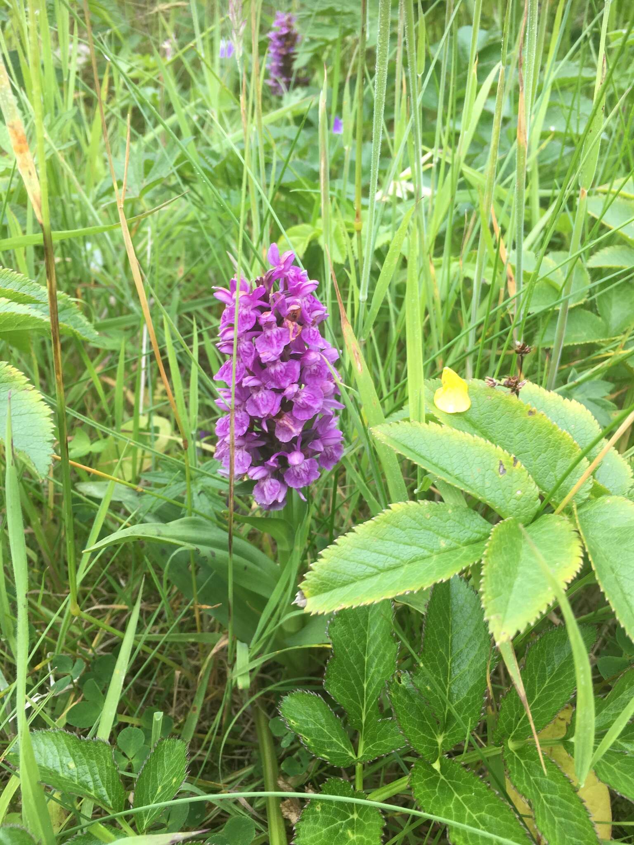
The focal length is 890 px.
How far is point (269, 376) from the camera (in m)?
0.32
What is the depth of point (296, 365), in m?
0.32
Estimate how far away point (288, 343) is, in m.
0.32
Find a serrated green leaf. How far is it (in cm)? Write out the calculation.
Position in the image: (396, 554)
Edges: (303, 590), (485, 520)
Size in the image = sqrt((485 - 303)^2 + (590 - 520)^2) = 195 px
True size: about 5.5 cm
Depth = focal length * true size / size in the image = 890 * 5.5 / 195 = 25.1 cm
